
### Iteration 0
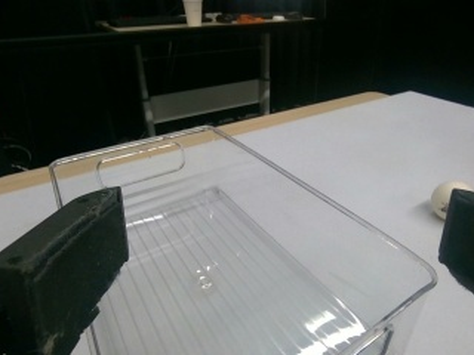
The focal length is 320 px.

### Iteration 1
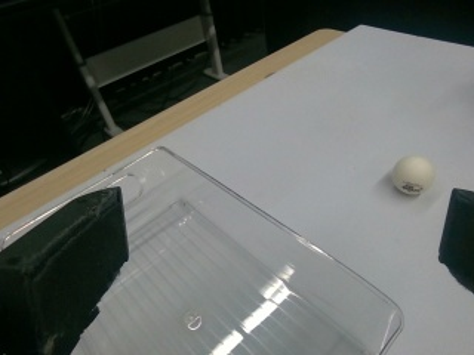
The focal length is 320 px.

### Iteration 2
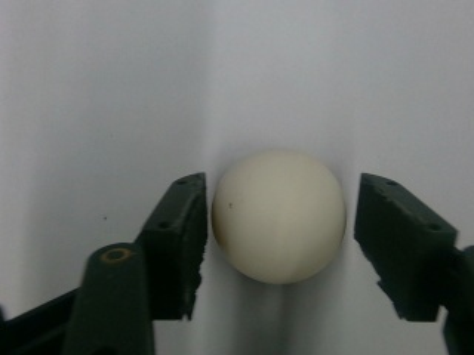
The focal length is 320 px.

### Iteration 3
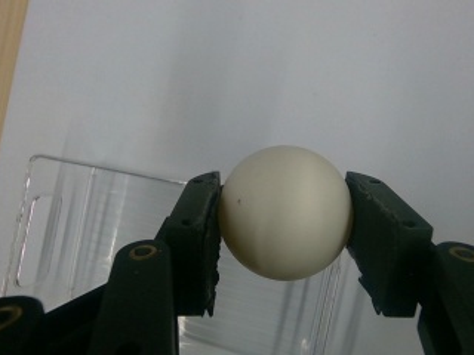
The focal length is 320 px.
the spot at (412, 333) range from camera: 0.3 m
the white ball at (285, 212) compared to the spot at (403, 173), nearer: the white ball at (285, 212)
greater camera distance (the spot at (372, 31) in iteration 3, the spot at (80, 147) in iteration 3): the spot at (80, 147) in iteration 3
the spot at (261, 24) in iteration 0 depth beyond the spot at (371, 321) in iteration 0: 1.2 m
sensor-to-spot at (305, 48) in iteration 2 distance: 0.1 m
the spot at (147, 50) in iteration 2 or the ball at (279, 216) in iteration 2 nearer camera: the ball at (279, 216) in iteration 2
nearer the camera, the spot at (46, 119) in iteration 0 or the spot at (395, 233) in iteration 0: the spot at (395, 233) in iteration 0
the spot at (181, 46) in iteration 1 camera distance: 1.9 m
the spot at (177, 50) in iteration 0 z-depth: 1.7 m
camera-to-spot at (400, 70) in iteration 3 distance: 0.3 m
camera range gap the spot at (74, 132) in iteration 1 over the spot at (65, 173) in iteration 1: 1.3 m
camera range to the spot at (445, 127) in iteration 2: 0.1 m
